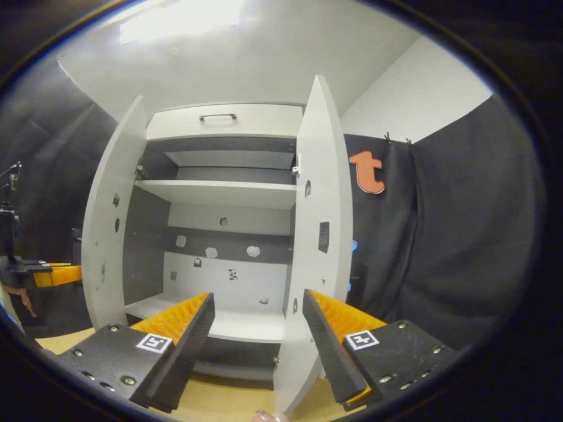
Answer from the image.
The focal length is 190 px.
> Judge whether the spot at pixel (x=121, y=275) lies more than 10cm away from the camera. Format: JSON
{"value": true}
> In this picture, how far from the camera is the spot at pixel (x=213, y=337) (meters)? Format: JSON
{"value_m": 0.361}
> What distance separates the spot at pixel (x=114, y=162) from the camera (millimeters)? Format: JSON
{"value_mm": 289}
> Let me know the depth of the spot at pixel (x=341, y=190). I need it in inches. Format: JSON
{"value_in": 6.9}
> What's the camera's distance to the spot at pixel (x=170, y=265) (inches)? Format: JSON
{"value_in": 23.9}
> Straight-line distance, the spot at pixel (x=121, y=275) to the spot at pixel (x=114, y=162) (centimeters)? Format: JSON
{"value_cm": 33.9}
